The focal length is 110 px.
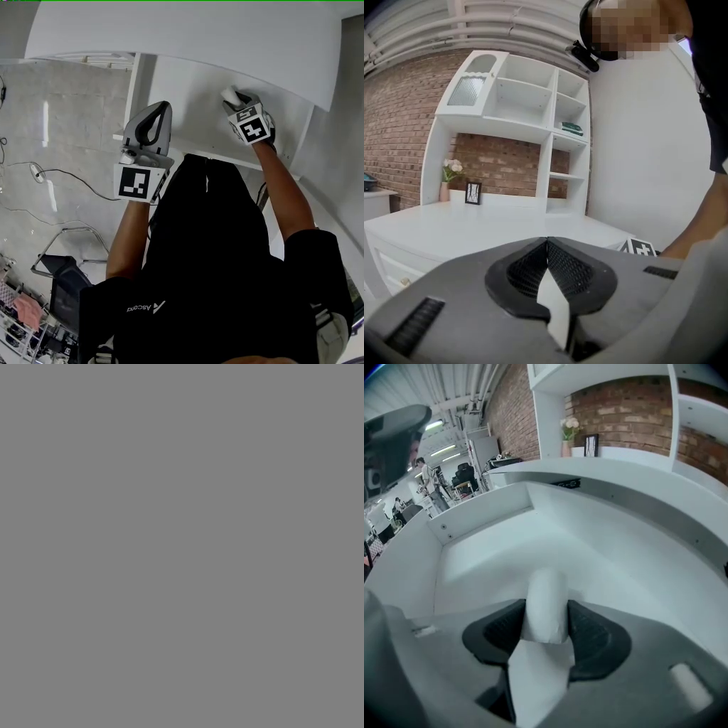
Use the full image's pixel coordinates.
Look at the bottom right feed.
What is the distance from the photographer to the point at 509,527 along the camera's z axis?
0.232 metres

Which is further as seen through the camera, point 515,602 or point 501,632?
point 515,602

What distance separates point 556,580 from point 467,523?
25.2 centimetres

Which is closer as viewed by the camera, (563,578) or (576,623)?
(576,623)

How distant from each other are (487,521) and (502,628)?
256 mm

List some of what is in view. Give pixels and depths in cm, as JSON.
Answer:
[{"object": "bare white drawer floor", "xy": [504, 548], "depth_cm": 18.7}]

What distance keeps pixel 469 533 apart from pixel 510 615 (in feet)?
0.783

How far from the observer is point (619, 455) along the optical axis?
0.402m

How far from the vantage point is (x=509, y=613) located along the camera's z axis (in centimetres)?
7.7

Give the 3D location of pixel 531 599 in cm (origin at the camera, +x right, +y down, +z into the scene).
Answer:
(-1.4, 5.2, 9.7)

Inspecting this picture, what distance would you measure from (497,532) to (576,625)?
0.726 feet

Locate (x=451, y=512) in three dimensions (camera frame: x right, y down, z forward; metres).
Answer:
(-0.213, -0.075, 0.191)

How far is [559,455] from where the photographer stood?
66.6 cm

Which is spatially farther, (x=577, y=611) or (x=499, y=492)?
(x=499, y=492)

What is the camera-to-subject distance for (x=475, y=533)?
229mm

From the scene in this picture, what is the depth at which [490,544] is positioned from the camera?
0.650 ft

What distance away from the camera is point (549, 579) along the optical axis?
104mm

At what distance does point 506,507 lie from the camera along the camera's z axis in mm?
270
